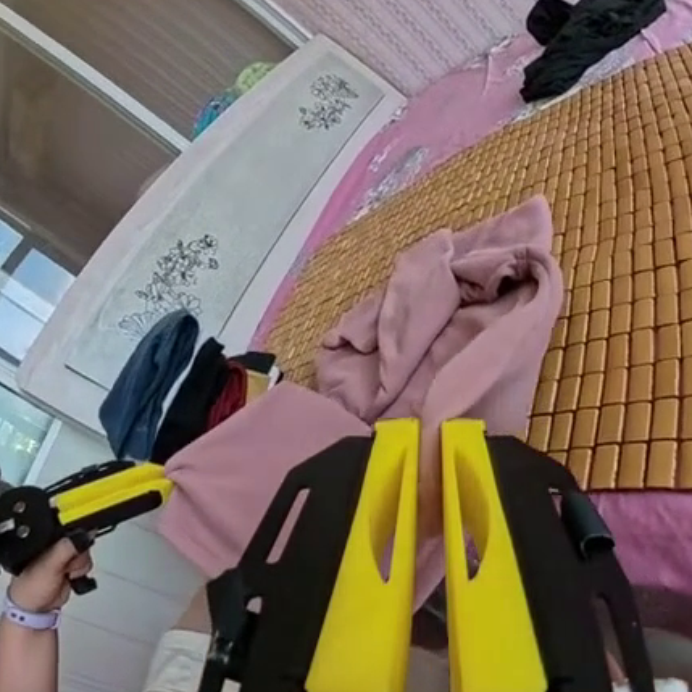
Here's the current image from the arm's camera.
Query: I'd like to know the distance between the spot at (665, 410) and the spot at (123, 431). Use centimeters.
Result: 89.8 centimeters
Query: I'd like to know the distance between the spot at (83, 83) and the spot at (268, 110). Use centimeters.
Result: 71.6 centimeters
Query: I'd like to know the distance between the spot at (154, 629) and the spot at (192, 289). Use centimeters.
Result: 103.9 centimeters
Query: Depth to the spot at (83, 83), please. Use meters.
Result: 1.398 meters
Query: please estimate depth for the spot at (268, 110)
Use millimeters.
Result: 1696 millimeters
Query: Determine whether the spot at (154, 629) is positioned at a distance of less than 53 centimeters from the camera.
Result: no
